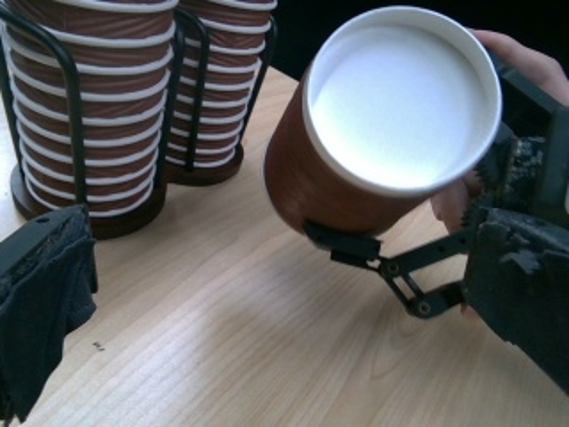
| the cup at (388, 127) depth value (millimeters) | 137 |
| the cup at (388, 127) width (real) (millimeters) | 64 |
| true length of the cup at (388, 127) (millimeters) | 112 |
